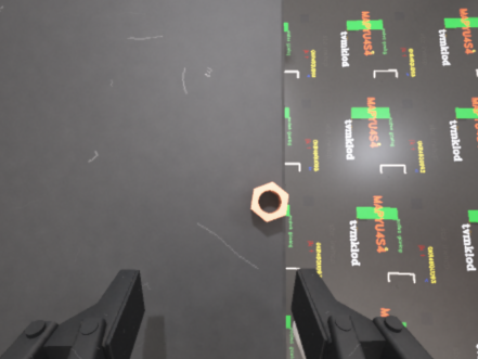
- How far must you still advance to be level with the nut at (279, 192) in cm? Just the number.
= 2.8
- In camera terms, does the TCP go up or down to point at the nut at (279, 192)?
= up
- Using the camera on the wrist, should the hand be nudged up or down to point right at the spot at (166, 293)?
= down
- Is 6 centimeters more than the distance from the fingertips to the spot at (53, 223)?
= No
